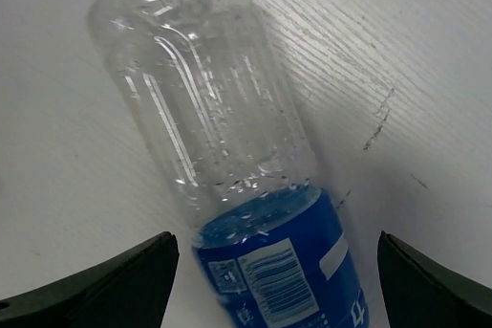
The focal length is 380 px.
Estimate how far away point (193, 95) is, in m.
0.191
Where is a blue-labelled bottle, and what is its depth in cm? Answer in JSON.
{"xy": [179, 34], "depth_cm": 18.5}
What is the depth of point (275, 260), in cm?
14.0
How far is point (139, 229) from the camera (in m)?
0.213
